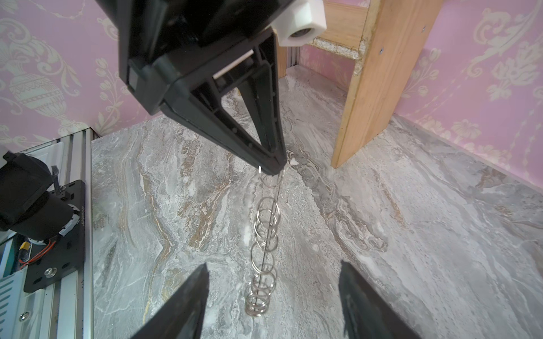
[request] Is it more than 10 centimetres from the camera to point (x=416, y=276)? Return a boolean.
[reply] True
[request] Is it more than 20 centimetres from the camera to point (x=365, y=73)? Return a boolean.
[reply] True
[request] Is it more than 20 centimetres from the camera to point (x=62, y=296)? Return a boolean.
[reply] True
